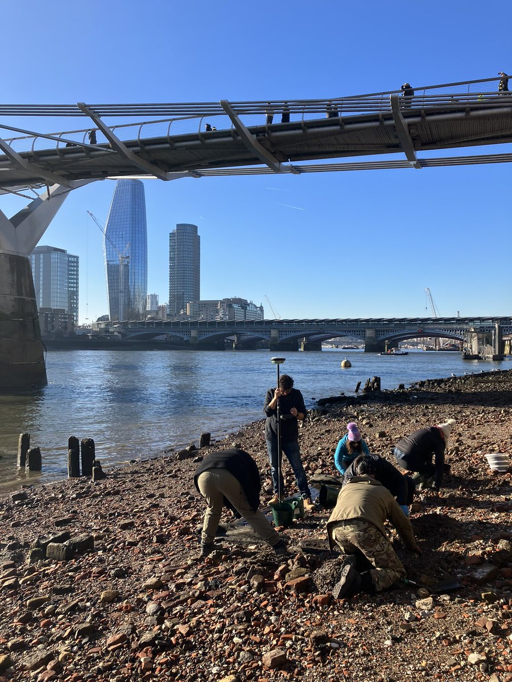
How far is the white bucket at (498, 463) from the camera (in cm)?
794.1
